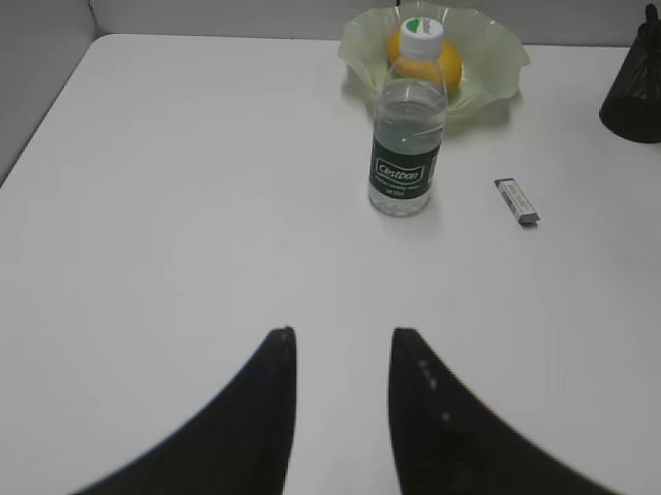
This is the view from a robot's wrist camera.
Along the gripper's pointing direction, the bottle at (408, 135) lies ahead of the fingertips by 31 cm.
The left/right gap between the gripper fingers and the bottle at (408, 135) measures 6 cm to the right.
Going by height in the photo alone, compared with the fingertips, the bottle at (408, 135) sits higher.
